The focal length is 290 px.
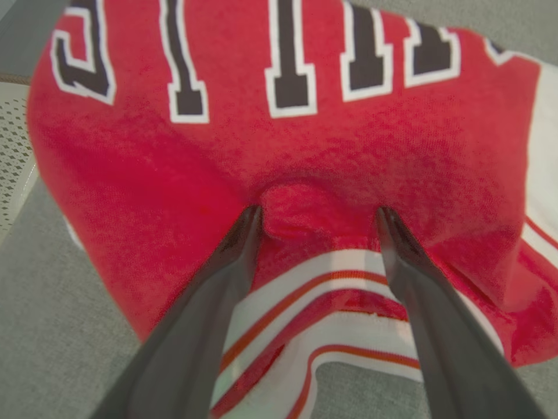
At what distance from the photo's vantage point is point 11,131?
1.590 ft

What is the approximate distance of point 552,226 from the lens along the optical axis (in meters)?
0.127

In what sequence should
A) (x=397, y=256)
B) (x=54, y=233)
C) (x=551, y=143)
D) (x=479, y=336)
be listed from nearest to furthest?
(x=479, y=336) < (x=397, y=256) < (x=551, y=143) < (x=54, y=233)

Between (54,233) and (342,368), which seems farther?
(54,233)

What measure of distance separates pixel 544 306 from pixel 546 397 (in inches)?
1.93

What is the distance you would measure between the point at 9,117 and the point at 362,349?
0.606m

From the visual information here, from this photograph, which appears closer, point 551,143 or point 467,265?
point 467,265

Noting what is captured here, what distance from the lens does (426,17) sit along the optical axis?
175 millimetres

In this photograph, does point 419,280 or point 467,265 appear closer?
point 419,280

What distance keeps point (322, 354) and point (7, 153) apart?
0.619 m

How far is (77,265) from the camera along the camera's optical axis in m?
0.157

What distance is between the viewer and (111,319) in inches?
5.85

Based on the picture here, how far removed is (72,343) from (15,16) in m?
0.674

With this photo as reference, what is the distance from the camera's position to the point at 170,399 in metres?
0.056

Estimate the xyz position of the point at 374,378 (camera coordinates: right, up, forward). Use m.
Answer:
(0.045, -0.080, 0.130)

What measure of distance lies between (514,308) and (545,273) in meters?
0.022

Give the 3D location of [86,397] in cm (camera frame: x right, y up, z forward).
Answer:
(-9.1, -9.0, 14.2)

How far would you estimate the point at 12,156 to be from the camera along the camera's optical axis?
0.510 m

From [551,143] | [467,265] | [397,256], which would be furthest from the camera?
[551,143]

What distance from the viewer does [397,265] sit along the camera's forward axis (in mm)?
78

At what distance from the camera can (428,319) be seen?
64 mm

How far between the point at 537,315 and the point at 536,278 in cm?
1.7

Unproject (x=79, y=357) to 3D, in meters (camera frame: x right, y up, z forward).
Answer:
(-0.097, -0.072, 0.147)
